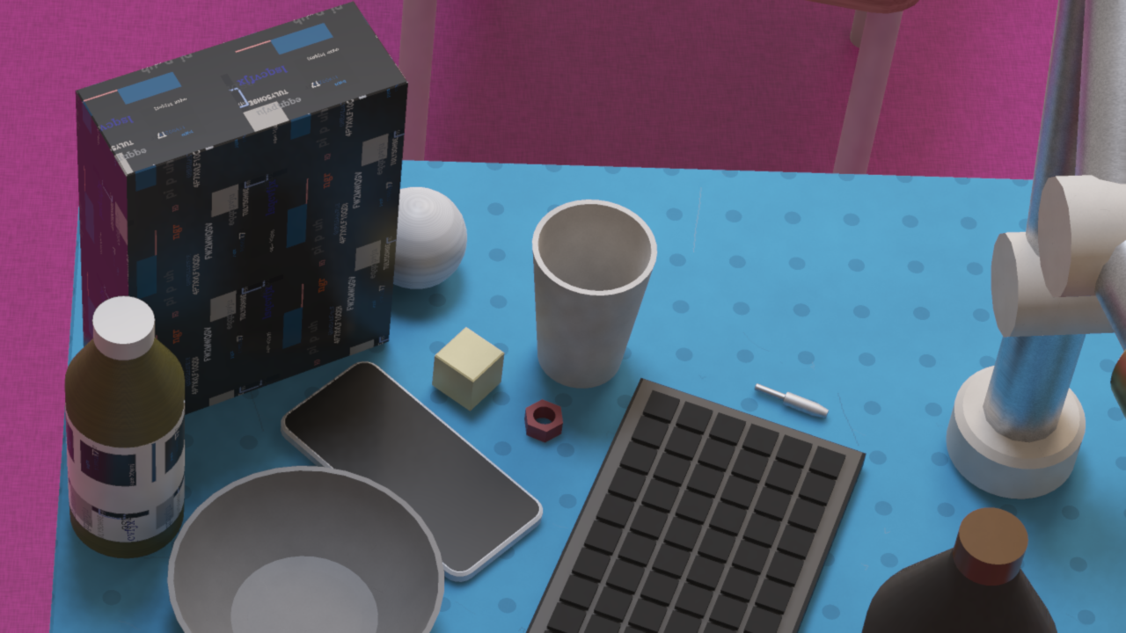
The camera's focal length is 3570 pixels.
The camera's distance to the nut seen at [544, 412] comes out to 194 centimeters.
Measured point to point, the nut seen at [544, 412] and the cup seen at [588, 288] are 8 centimeters apart.
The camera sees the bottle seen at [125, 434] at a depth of 178 centimeters.
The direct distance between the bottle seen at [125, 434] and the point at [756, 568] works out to 34 centimeters.
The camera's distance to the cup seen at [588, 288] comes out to 197 centimeters.
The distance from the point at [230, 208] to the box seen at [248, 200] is 1 centimeter.
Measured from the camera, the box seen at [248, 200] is 181 centimeters away.
